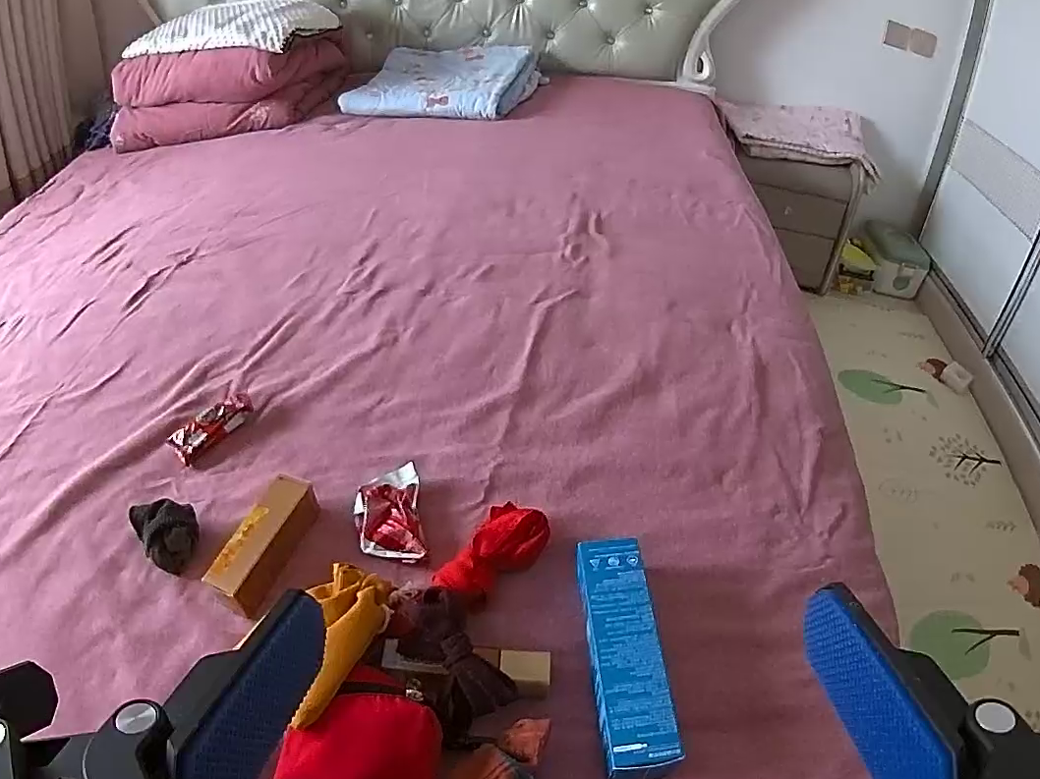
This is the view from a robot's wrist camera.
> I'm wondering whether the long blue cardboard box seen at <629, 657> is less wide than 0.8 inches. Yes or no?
No
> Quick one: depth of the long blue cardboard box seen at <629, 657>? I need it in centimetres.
37.5 centimetres from the camera.
